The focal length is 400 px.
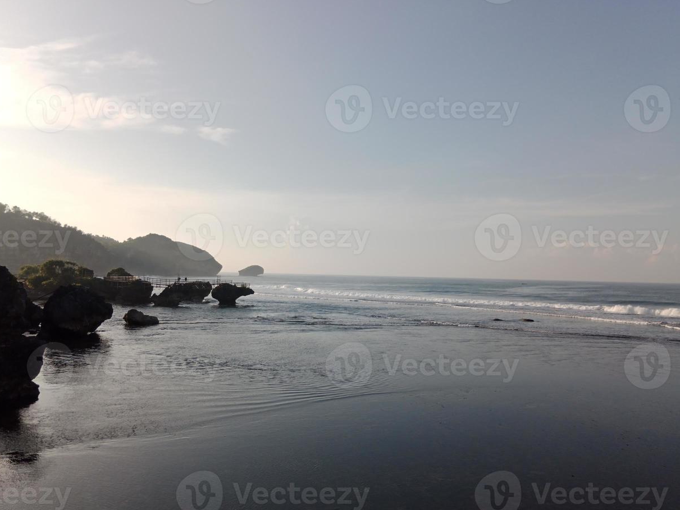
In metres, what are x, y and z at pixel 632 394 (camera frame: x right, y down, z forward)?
(12.59, 6.00, 17.12)

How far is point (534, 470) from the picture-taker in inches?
383

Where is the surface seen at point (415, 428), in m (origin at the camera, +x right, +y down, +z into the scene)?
(2.36, 5.47, 12.51)

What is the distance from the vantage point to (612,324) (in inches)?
1733

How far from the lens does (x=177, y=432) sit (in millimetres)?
11679

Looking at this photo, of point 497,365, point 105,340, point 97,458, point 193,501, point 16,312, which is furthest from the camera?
point 105,340

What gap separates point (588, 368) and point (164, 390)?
21546 millimetres

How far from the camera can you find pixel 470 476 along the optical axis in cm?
937

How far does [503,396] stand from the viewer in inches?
646

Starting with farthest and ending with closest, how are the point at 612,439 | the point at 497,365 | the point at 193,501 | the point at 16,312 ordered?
the point at 497,365
the point at 16,312
the point at 612,439
the point at 193,501

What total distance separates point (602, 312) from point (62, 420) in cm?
6799

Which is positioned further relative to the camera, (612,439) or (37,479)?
(612,439)

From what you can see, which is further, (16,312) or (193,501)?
(16,312)

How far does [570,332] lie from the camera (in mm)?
37644

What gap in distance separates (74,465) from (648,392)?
69.7 feet

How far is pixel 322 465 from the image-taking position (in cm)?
971

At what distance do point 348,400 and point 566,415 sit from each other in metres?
7.75

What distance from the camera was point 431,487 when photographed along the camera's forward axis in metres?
8.77

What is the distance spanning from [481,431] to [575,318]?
153 feet

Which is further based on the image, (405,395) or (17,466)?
(405,395)

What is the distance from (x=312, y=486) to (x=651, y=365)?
76.7 ft

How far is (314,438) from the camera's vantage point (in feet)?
37.5

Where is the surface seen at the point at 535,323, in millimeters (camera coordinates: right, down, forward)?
(21898, 7760, 44643)
